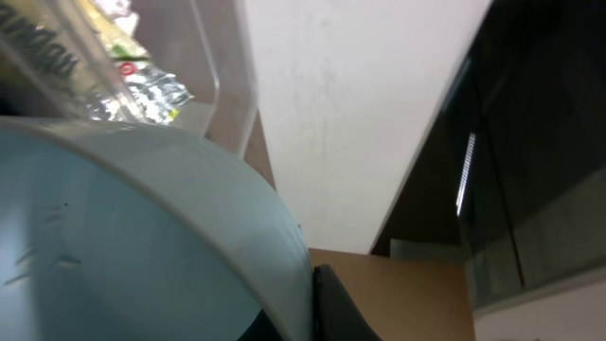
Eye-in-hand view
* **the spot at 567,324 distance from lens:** 139 centimetres
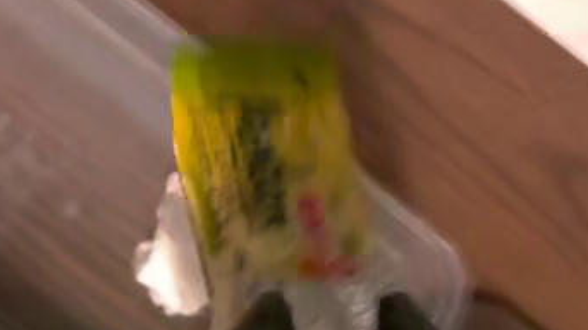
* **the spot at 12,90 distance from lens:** 29 centimetres
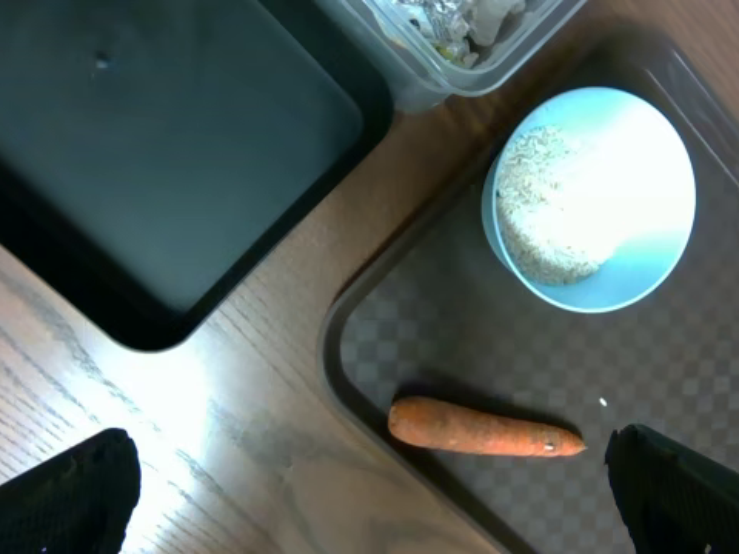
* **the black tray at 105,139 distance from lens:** 27 centimetres
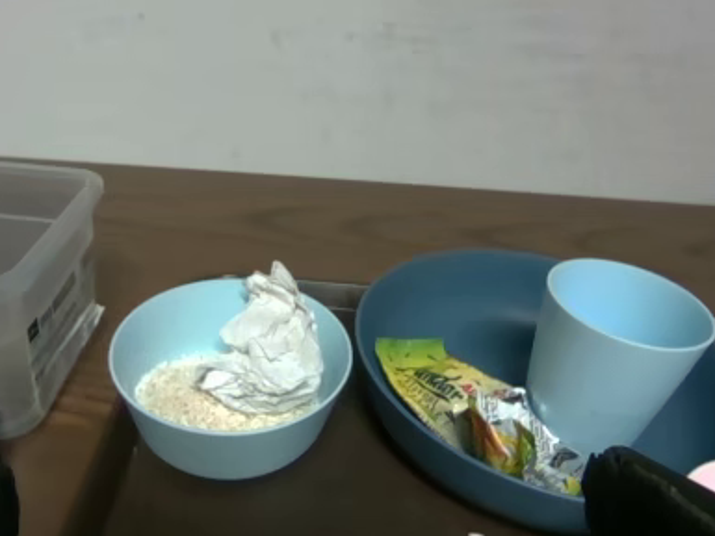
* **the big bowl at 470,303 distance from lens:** 40 centimetres
